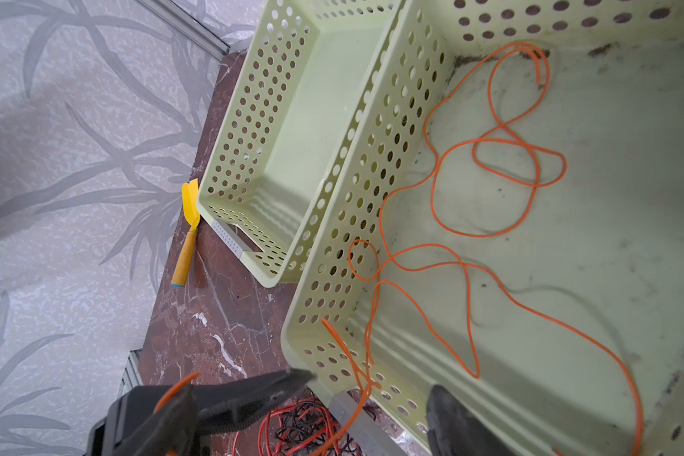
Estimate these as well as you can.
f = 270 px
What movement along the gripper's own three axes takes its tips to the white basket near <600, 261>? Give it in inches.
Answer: right: 7.2, then up: 0.1, then forward: 3.2
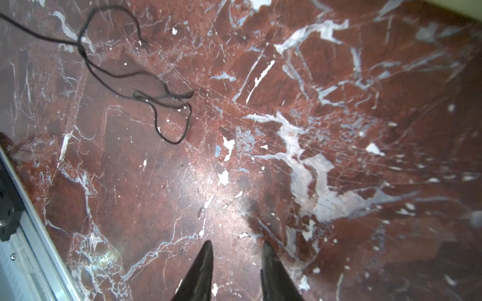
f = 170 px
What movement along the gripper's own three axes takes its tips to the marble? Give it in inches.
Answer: right: 2.3, then up: 1.5, then forward: 1.1
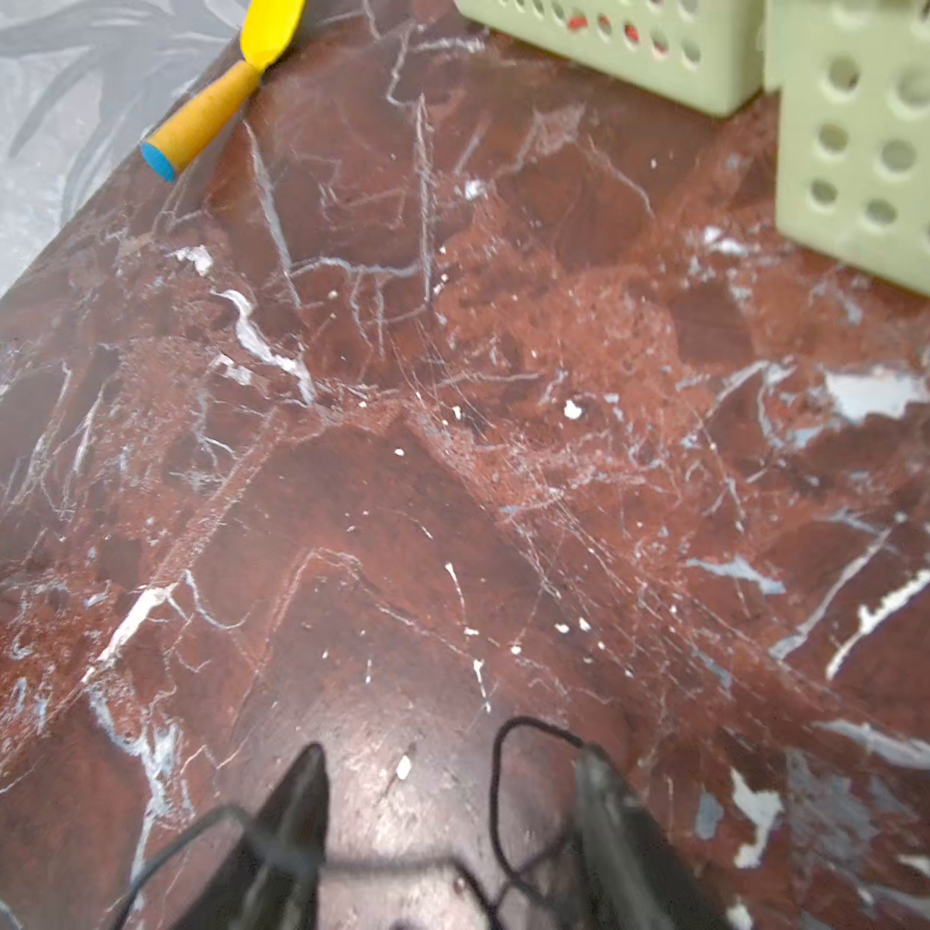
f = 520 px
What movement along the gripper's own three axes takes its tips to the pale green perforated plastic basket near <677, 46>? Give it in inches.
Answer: right: 3.3, then up: 5.1, then forward: 6.4
